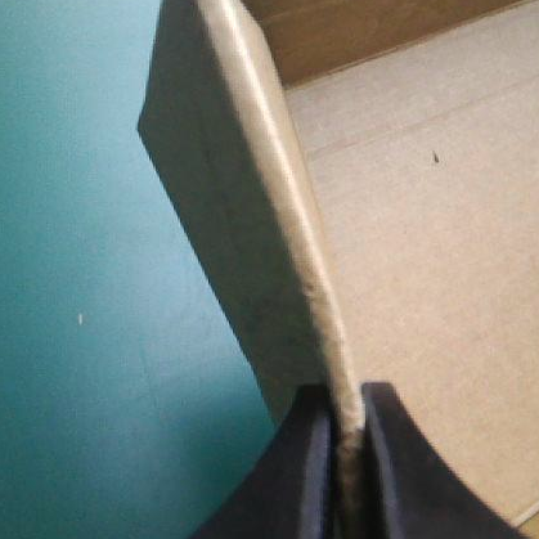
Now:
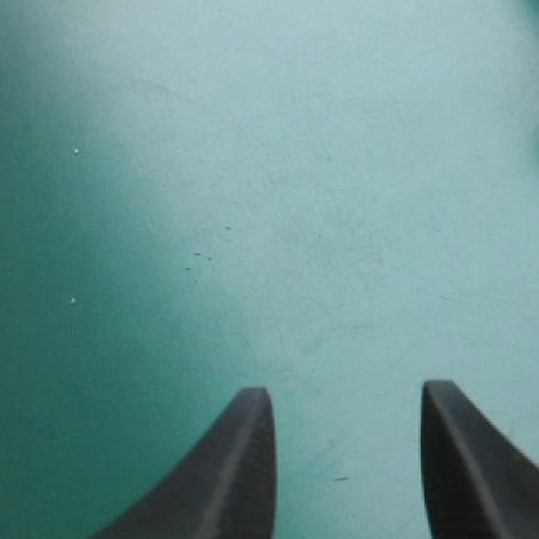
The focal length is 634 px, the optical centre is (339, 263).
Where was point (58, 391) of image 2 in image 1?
out of view
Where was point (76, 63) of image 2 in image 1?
[109, 179]
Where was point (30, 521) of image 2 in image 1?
out of view
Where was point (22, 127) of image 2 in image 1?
[20, 262]
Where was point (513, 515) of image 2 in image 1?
on the gripper
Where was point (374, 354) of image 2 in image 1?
out of view
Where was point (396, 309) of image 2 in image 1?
out of view
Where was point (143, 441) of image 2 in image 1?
out of view
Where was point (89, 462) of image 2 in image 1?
out of view
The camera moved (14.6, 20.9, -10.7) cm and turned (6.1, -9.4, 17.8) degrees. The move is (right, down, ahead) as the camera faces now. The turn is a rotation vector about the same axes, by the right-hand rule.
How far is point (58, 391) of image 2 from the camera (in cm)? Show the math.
In image 1: out of view, so can't triangulate
Estimated depth ≈ 41.3 cm
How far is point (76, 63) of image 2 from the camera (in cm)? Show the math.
In image 1: (109, 179)
Lens distortion: small
With the camera's turn undone = (109, 179) rotated by (-6.1, 9.4, -17.8) degrees = (216, 303)
Disparity in y = 303 - 63 = 240 px
Pixels from centre = 303 - 263 = 40 px
Depth = (focal length * move down - pixels from centre * move ahead) / disparity = (634 * 20.9 - 40 * (-10.7)) / 240 = (13250.6 - (-428)) / 240 = 13678.6 / 240 = 57.0 cm
